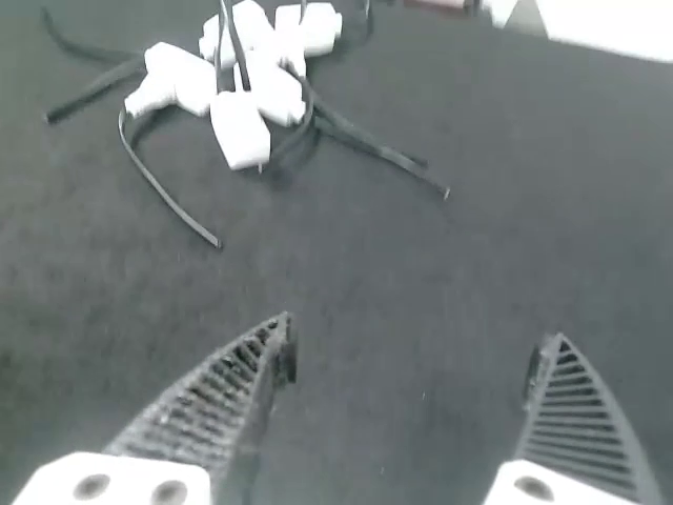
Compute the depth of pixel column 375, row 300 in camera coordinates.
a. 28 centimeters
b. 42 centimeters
a
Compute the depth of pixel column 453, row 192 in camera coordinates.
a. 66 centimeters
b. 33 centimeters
b
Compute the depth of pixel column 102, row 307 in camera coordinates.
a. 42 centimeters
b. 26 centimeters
b
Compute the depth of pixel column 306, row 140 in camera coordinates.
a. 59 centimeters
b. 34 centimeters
b
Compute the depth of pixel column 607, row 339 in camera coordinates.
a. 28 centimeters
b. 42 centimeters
a
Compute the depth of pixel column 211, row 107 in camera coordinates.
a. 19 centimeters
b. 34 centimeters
b
